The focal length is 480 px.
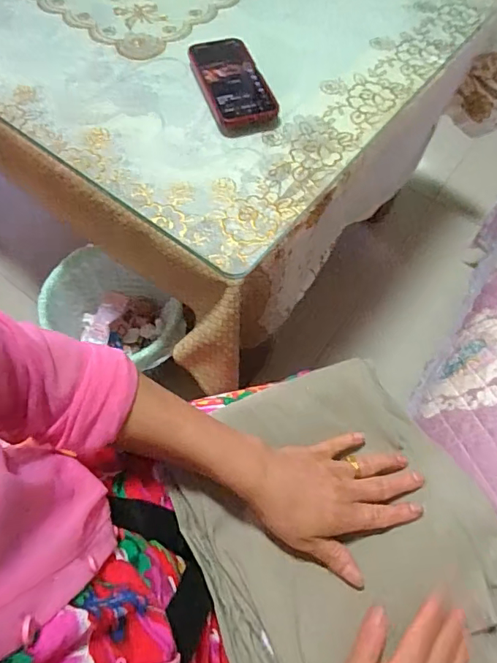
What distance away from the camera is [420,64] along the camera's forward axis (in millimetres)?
657

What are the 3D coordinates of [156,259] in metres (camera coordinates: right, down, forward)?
(-0.109, -0.089, 0.548)

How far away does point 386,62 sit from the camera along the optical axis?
2.163 feet

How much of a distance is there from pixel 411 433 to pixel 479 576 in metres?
0.128

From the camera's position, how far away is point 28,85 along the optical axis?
0.603 metres

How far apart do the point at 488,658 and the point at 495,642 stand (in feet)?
0.045

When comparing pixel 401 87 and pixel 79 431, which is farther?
pixel 401 87

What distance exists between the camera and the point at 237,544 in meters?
0.417

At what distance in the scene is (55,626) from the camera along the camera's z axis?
0.777ft

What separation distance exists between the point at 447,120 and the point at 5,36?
83.9 cm

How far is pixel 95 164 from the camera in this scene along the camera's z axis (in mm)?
549

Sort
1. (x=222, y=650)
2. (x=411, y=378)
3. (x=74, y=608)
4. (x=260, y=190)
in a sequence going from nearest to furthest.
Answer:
(x=74, y=608) → (x=222, y=650) → (x=260, y=190) → (x=411, y=378)

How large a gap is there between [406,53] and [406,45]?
23 mm

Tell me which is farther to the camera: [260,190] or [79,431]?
[260,190]

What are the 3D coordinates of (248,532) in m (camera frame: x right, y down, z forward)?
(-0.001, 0.165, 0.421)

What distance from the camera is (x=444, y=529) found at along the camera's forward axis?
1.457ft

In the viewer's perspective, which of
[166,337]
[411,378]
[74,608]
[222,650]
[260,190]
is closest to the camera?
[74,608]

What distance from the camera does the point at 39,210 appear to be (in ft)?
4.130

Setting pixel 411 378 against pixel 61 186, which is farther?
pixel 411 378

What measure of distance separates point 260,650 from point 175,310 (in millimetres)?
482

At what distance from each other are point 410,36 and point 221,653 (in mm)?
810

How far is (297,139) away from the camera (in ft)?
1.895

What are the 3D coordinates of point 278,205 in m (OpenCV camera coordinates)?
(0.033, -0.149, 0.534)
